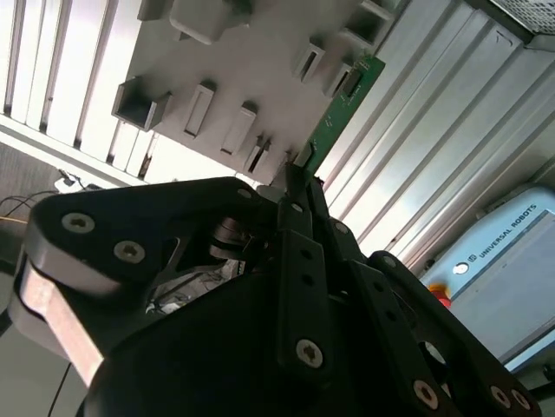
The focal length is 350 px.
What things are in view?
black gripper, green circuit board, grey plate with holders, slatted metal table, blue and grey control tablet, cables
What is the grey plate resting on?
the slatted metal table
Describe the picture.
A black robot gripper reaches over a slatted metal table, with a green circuit board at its fingertips, a grey plate with slotted holders beyond, and a Universal Robots tablet at the right.
From the camera, how far is pixel (246, 246)?
It's roughly 0.117 metres from the lens.
Need the farther of pixel (403, 284) and the slatted aluminium bench at (415, 130) from the camera.
The slatted aluminium bench at (415, 130), it's more distant.
